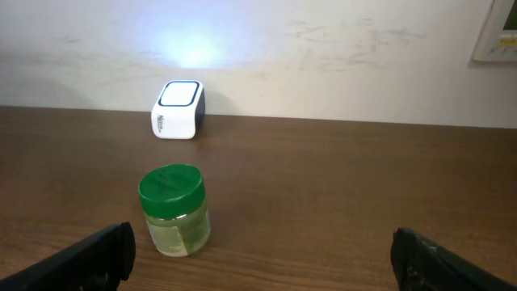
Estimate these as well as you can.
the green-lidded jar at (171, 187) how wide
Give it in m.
0.061
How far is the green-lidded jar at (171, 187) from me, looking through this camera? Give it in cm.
26.4
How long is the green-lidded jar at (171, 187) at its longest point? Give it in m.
0.100
